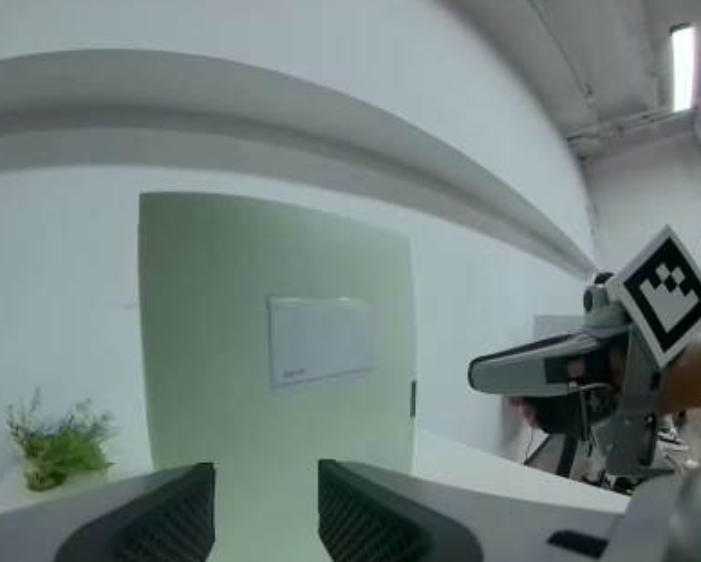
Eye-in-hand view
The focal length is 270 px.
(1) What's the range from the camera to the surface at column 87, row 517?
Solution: The camera is 33 millimetres from the surface at column 87, row 517.
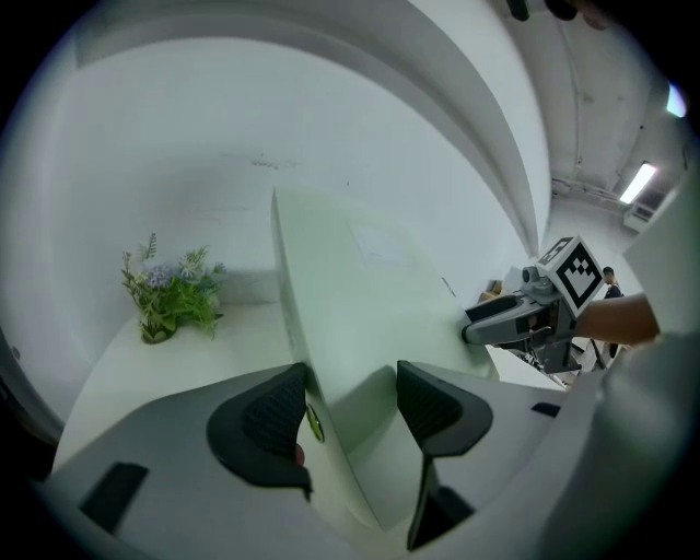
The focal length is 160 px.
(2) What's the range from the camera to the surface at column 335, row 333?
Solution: The camera is 97 millimetres from the surface at column 335, row 333.
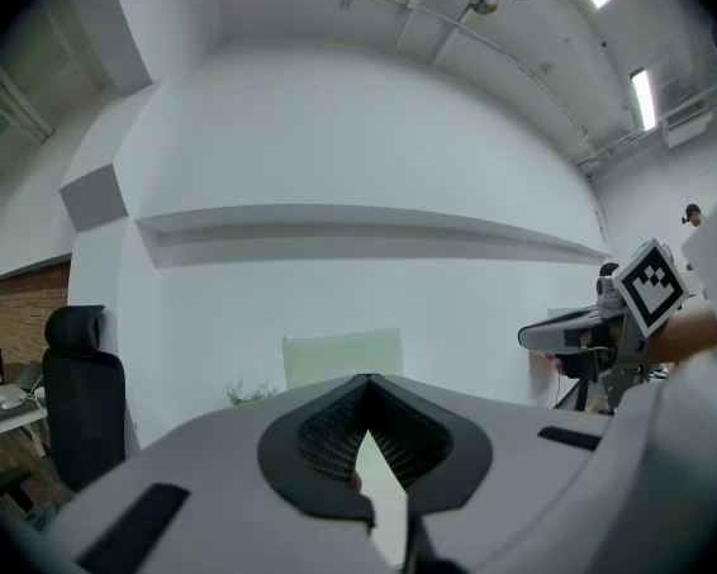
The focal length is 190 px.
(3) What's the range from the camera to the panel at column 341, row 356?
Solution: The camera is 357 millimetres from the panel at column 341, row 356.
